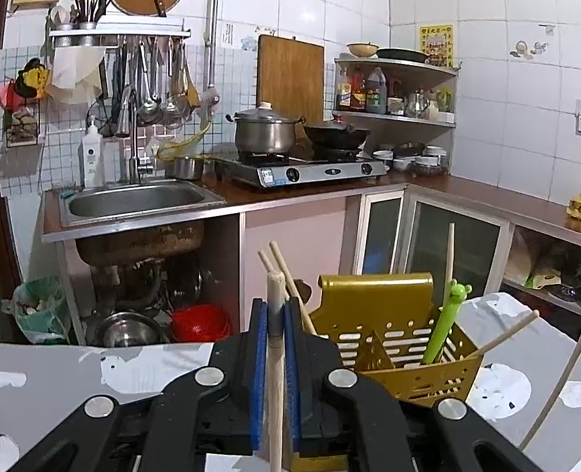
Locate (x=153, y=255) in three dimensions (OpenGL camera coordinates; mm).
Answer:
(-428, -64, -1052)

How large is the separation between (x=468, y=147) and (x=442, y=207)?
662mm

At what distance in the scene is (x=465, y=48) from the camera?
5.632 feet

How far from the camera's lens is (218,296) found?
1.355 m

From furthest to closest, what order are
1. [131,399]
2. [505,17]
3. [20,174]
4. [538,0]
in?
[505,17] → [538,0] → [20,174] → [131,399]

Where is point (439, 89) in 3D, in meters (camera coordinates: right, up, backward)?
(0.918, 0.882, -1.889)

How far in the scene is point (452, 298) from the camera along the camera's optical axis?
294 millimetres

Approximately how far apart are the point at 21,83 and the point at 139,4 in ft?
2.000

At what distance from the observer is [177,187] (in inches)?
50.48

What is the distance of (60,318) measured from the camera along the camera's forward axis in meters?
0.990

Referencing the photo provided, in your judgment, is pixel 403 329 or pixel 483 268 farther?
pixel 483 268

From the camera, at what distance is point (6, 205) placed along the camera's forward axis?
1074mm

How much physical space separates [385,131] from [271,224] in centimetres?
137.8

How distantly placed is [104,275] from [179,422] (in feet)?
5.124

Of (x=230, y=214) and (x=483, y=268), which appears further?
(x=483, y=268)

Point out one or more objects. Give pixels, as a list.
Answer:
- upright wooden chopstick (275, 408)

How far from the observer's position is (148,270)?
4.181 ft

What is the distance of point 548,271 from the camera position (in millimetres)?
1228
